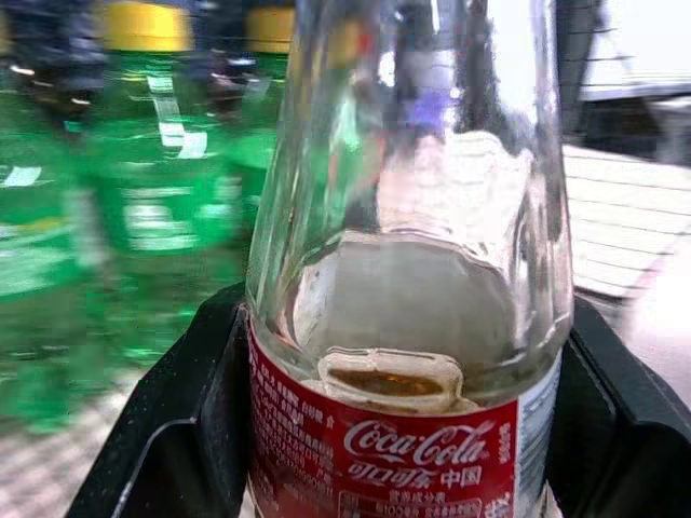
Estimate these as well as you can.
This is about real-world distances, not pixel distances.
Distance, point (167,48) to point (262,325)? Tell me briefly.
About 15.8cm apart.
please estimate depth for the red-and-white label @ (433,454)
Tell me briefly. Answer missing if you can't see it.
Looks like 5.5cm.
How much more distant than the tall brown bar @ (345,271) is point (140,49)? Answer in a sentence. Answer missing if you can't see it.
missing
